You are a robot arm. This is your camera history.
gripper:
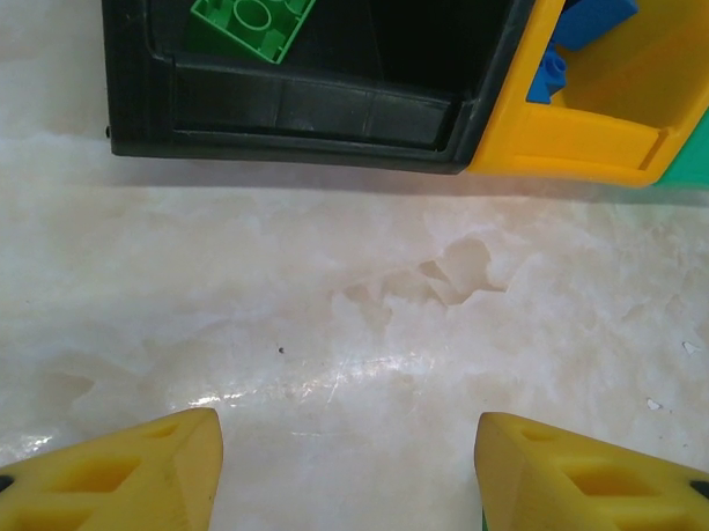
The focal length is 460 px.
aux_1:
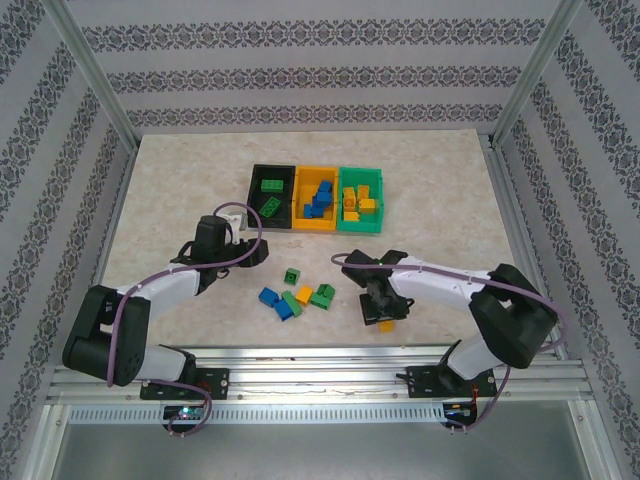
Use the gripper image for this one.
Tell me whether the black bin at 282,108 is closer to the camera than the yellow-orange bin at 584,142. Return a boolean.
true
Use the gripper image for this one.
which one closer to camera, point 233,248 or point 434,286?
point 233,248
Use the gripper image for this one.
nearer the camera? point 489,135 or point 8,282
point 8,282
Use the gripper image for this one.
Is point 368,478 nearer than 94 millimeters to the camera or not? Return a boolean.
false
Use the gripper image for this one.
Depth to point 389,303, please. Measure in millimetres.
176 millimeters
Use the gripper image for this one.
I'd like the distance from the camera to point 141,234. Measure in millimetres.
142 millimeters
